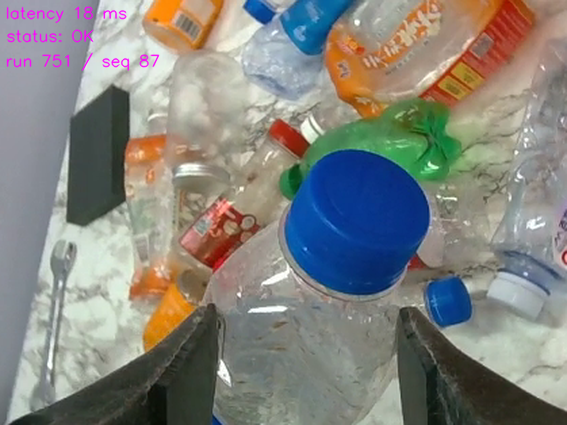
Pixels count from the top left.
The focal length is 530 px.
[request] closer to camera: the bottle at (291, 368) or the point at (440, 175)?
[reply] bottle at (291, 368)
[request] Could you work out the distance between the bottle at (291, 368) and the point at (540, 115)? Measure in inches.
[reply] 11.4
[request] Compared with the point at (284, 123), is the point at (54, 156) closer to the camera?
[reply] No
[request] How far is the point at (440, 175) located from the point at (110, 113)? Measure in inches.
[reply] 19.1
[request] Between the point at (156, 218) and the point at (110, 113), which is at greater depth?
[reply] point at (110, 113)
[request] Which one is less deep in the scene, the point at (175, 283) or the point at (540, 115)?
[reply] point at (540, 115)
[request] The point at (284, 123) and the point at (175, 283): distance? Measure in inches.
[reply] 6.6
